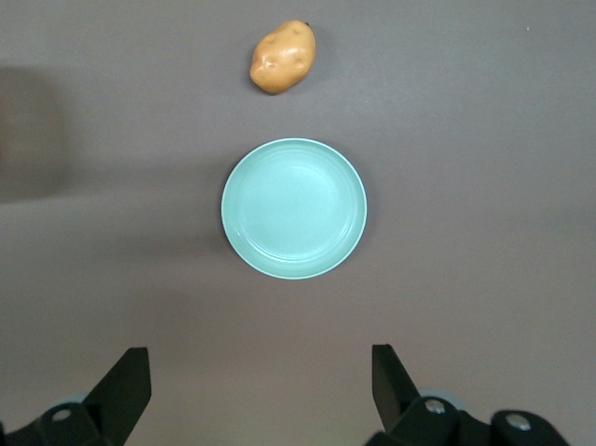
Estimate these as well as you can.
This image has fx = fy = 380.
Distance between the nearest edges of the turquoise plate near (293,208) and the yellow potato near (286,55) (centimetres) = 6.0
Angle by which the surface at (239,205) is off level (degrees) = 11
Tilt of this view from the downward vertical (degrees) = 15
